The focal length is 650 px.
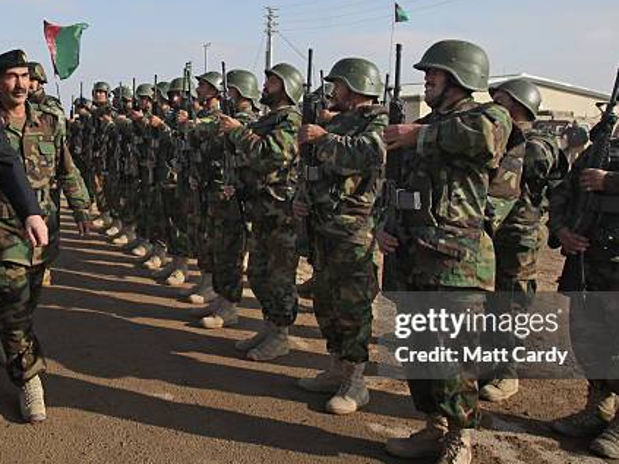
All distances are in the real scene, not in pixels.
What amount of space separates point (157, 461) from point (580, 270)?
2.80m

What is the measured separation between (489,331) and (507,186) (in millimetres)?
1178

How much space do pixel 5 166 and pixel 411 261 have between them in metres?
2.29

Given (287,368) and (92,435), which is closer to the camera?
(92,435)

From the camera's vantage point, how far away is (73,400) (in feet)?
14.6

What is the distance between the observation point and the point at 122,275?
8.29 metres

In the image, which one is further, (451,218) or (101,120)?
(101,120)

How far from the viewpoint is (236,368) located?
5186 millimetres

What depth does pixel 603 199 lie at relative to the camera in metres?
3.93

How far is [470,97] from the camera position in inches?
143

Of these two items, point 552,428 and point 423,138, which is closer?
point 423,138

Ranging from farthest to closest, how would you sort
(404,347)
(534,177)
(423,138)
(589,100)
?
(589,100)
(534,177)
(404,347)
(423,138)

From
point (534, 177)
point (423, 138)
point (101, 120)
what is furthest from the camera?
point (101, 120)

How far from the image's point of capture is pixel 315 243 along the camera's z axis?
459 cm

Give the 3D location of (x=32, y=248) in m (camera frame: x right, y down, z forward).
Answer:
(-1.75, 0.10, 4.06)

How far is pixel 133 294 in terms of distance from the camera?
735 centimetres

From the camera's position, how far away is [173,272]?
802 cm

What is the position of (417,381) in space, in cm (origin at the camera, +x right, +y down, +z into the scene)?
(60, 83, 362)

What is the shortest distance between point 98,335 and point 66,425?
1.86m

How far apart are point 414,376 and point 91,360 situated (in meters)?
2.85

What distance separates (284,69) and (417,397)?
2930 millimetres

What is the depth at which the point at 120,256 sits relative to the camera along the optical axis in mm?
9514

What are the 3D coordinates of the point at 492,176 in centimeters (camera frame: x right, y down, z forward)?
(102, -31, 363)
